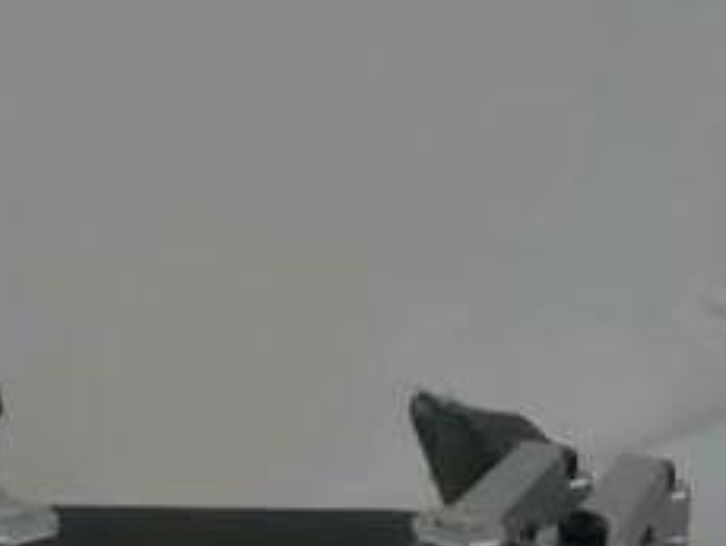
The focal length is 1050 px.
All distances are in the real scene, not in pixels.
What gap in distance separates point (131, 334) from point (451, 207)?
0.23 m

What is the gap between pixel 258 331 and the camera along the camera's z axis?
0.71 meters

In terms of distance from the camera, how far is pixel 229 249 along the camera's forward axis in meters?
0.69

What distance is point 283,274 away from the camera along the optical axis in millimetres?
699

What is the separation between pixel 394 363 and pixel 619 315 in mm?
148

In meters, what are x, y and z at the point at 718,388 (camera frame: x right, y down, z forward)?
(0.224, 0.072, 0.739)

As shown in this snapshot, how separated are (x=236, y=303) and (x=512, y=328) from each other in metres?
0.18

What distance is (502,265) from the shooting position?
710 mm

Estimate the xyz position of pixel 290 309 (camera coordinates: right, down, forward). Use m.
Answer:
(-0.050, 0.024, 0.705)

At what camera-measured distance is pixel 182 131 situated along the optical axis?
67.3cm

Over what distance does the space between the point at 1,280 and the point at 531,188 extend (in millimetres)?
355

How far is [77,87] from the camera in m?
0.66

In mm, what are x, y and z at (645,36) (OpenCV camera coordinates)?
(174, -150, 684)

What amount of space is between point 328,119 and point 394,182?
0.06 m

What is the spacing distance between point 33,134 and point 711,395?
475 millimetres

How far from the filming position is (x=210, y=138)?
675mm

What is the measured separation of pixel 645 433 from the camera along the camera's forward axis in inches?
29.21

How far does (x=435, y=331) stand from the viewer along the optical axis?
28.22 inches
